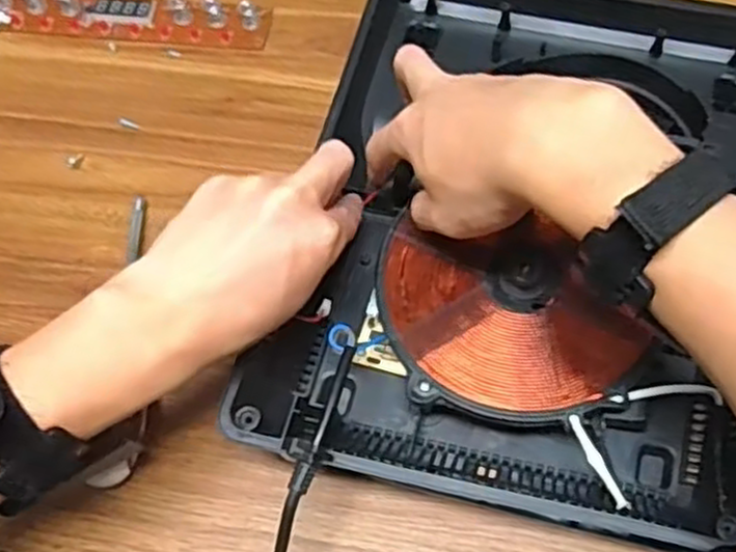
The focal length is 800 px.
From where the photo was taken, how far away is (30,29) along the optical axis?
2.024 feet

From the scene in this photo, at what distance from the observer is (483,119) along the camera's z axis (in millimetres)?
348

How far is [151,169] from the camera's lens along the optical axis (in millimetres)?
562

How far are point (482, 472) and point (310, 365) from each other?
11.3cm

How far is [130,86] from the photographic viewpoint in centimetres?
59.1

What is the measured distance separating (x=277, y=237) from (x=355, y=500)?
6.24 inches

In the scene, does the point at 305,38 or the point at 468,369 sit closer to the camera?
the point at 468,369

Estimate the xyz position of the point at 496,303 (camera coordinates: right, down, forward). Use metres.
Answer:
(0.070, 0.015, 0.429)

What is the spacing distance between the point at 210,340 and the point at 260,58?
29.0 centimetres

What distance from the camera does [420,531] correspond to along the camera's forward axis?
16.80 inches

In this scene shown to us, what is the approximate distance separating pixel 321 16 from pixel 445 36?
0.109 metres

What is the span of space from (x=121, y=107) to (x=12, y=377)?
29.0cm

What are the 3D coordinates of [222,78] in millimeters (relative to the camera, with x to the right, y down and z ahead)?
(-100, -137, 588)

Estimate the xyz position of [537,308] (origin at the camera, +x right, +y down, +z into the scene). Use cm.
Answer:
(9.2, 1.8, 42.7)

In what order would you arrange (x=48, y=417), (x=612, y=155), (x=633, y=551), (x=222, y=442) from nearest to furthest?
(x=612, y=155), (x=48, y=417), (x=633, y=551), (x=222, y=442)

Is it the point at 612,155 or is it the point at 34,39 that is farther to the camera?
the point at 34,39

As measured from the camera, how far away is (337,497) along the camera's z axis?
0.439 meters

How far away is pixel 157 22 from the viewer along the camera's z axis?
2.008 ft

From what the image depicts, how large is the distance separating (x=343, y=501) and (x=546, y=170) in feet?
0.735

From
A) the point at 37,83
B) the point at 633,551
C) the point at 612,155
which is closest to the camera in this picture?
the point at 612,155

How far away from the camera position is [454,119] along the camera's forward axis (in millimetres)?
366

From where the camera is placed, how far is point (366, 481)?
1.451ft

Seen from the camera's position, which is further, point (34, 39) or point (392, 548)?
point (34, 39)
